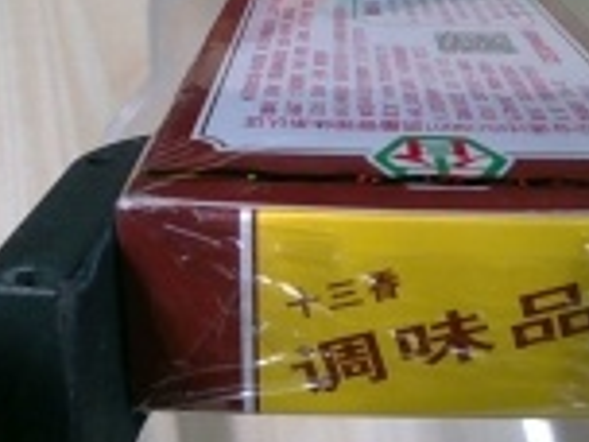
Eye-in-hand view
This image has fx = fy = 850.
If I'm looking through this camera, how far away is the spot at pixel (83, 420)? In mm, please. Number only.
72
If I'm looking through this camera, how far away is the spot at pixel (284, 304)? In mm, please. Number only.
76
If I'm looking through this camera, how far away is the dark red seasoning box seen at (443, 230)? In mm, please. Number only.
72
If I'm looking through this camera, how far away is the spot at pixel (187, 160)? In mm, please. Number only.
81
If I'm looking through this camera, how far away is the spot at pixel (315, 91)? In mm, please. Number only.
96
If I'm looking through this camera, how far away is the spot at pixel (87, 44)? In mm, please. Number only.
277
